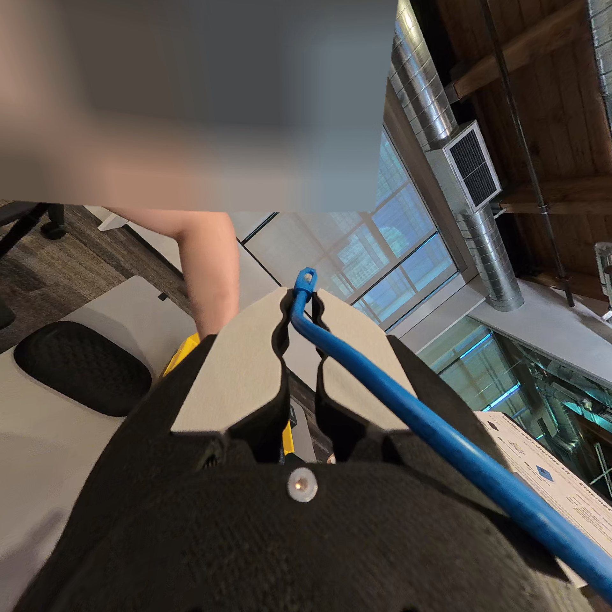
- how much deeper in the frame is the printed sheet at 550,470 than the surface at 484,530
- 0.423 m
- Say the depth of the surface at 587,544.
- 0.043 m
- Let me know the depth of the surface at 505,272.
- 2.865 m
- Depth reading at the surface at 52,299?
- 1.350 m
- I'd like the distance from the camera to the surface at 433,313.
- 3.721 m
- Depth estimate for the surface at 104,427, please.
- 0.377 m
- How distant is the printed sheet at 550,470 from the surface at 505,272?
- 3.059 m
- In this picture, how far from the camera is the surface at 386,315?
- 3.743 m
